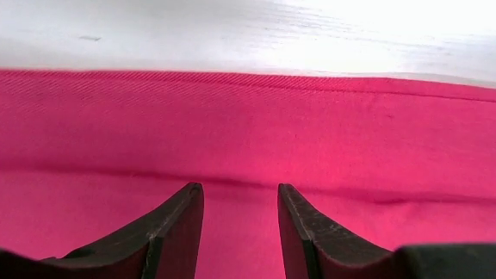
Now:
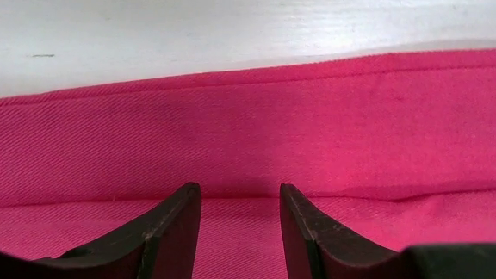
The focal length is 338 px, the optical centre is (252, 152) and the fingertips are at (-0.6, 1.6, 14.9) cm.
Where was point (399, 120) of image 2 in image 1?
[388, 135]
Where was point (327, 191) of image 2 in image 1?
[322, 188]
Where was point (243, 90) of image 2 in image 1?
[262, 92]
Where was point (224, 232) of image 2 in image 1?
[223, 215]
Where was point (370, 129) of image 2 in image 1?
[363, 139]
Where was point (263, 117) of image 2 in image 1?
[275, 117]
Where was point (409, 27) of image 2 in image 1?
[403, 59]
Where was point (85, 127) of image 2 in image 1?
[118, 106]
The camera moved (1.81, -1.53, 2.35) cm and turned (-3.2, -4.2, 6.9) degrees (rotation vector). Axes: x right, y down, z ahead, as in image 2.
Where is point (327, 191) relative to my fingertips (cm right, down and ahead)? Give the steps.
In image 1: (322, 188)
Lens distortion: small
Corrected for the turn = (322, 188) rotated by (3.2, 4.2, -6.9) degrees = (351, 159)
Shift in y = 159 - 191 = -32 px
Pixels from centre = 159 - 152 = 7 px
Depth = (focal length · move down - pixels from centre · move ahead) / shift = (338 · (-1.53) - 7 · 2.35) / (-32) = (-517.14 - 16.45) / (-32) = -533.59 / (-32) = 16.7 cm
Right of the camera = (x - centre x) · depth / focal length = (327 - 252) · 16.7 / 338 = 3.7 cm
Down from the camera = (y - centre y) · depth / focal length = (191 - 152) · 16.7 / 338 = 1.9 cm
Offset = (right, down, depth) - fingertips = (3.7, 1.9, 16.7) - (-0.6, 1.6, 14.9) = (4.3, 0.3, 1.8) cm
Between the fingers? maybe
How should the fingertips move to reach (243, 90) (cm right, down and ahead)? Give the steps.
In image 1: (262, 92)
Lens distortion: small
Corrected for the turn = (262, 92) rotated by (3.2, 4.2, -6.9) degrees = (279, 70)
Shift in x = 279 - 243 = 36 px
Pixels from centre = 279 - 252 = 27 px
Depth = (focal length · move right - pixels from centre · move ahead) / shift = (338 · 1.81 - 27 · 2.35) / 36 = (611.78 - 63.45) / 36 = 548.33 / 36 = 15.2 cm
Right of the camera = (x - centre x) · depth / focal length = (243 - 252) · 15.2 / 338 = -0.4 cm
Down from the camera = (y - centre y) · depth / focal length = (90 - 152) · 15.2 / 338 = -2.8 cm
Offset = (right, down, depth) - fingertips = (-0.4, -2.8, 15.2) - (-0.6, 1.6, 14.9) = (0.2, -4.4, 0.3) cm
Between the fingers? no
